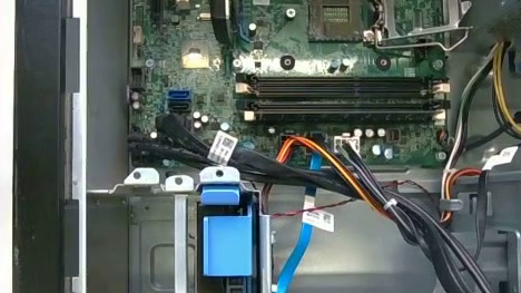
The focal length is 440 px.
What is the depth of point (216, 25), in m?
0.283
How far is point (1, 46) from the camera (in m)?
0.351
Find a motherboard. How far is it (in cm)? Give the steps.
Pixel: (284, 22)
Edge pixels: (133, 32), (454, 39)
Size in pixels = sqrt((454 - 133)^2 + (39 - 32)^2) = 321 px
Physical size: about 24.2 cm
Depth = focal length * physical size / size in pixels = 440 * 24.2 / 321 = 33.2 cm
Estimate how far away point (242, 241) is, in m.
0.195
